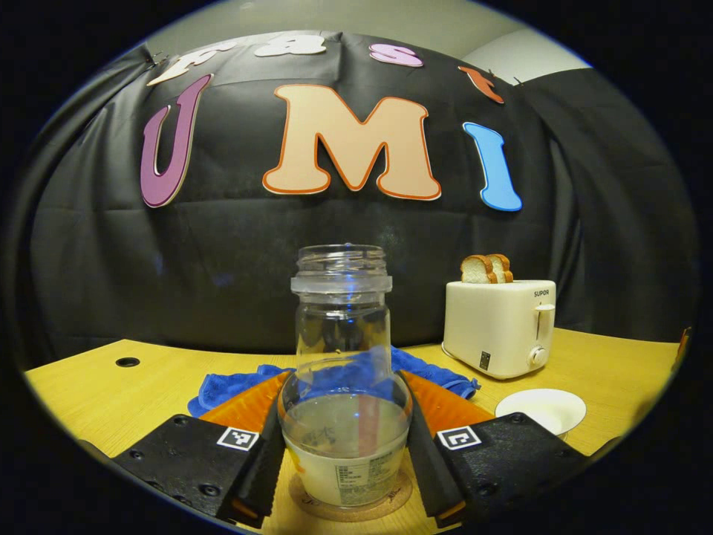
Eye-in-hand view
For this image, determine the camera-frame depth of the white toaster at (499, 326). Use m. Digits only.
0.272
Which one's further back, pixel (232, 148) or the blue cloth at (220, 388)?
pixel (232, 148)
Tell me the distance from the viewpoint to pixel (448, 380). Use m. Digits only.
0.251
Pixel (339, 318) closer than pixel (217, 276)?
Yes
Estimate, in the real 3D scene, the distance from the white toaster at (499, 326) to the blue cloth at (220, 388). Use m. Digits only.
0.405
